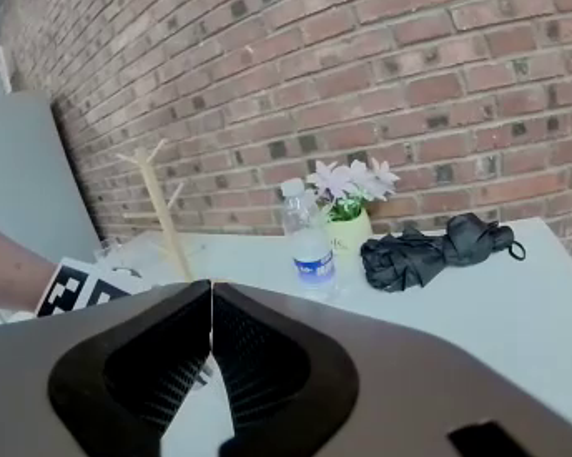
Operator: From where the camera sits, does the mug tree at pixel (163, 201) lie nearer than point (185, 246)? Reply YES or NO.
Robot: YES.
Operator: What distance separates point (72, 93) from the camera in cm? Roughly is fine. Number only.
Robot: 71
Operator: what depth is point (444, 216) at
Give it in cm. Roughly is fine. Number only.
Robot: 57
Operator: Give me the range from the camera to point (326, 240). Give it in cm. Roughly is fine. Number only.
Robot: 40
Operator: The mug tree at pixel (163, 201) from point (403, 158), distance in cm? Roughly is fine. Number only.
Robot: 49
